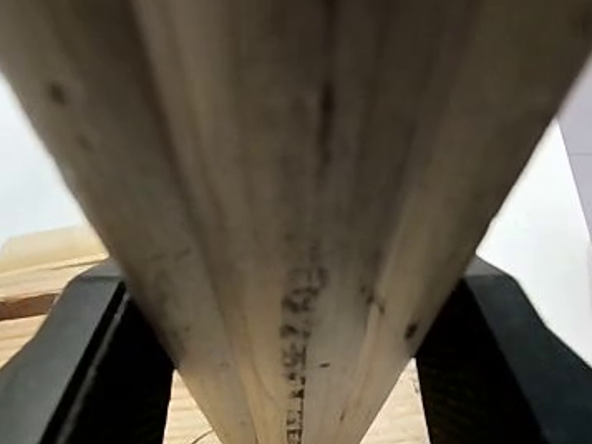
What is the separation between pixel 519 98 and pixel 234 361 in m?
0.050

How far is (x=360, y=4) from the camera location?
0.037 m

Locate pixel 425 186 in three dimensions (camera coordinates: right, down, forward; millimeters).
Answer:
(13, -4, 51)

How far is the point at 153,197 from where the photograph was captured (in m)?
0.052

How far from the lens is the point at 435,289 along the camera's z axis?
65mm

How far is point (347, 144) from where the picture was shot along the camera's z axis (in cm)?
4.6

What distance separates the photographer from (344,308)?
0.063m

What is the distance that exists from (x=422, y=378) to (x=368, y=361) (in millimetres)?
14

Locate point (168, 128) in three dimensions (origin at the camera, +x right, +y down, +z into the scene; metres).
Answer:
(-0.012, -0.009, 0.045)

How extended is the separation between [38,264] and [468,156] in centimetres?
26.1

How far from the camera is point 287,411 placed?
8.6 cm

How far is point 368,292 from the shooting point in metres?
0.062

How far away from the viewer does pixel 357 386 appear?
0.268 ft

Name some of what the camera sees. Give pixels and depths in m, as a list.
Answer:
- leg [297,120]: 0.044 m
